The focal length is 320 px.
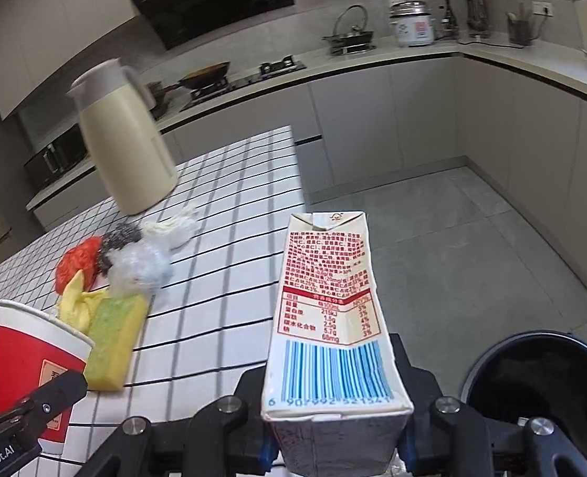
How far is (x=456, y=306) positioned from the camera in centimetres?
115.1

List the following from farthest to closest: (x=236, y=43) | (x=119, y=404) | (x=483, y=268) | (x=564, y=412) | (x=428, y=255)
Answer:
(x=236, y=43) > (x=428, y=255) > (x=483, y=268) > (x=564, y=412) > (x=119, y=404)

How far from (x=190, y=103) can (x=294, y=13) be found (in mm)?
898

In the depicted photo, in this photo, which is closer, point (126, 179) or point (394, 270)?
point (126, 179)

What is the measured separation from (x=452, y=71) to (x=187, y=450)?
6.453ft

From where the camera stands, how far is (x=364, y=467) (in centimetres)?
7.9

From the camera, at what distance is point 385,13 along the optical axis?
174.0cm

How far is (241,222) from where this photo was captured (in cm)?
37.6

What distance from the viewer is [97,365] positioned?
0.764 feet

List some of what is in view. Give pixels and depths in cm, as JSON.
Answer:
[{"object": "white milk carton", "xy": [332, 345], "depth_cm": 8.7}, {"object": "black trash bin", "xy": [542, 397], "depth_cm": 36.3}]

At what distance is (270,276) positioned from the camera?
287 millimetres

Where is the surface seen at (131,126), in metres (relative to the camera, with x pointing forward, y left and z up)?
(0.449, 0.264, 0.181)

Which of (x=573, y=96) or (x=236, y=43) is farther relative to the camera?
(x=236, y=43)

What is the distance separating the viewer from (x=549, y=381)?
13.52 inches

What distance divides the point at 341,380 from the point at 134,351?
26.1 cm

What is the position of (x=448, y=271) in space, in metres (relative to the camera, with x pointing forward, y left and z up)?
(1.292, -0.680, -0.143)

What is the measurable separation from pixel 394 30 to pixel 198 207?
173.6 centimetres

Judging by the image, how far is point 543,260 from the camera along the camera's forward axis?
1.135 metres
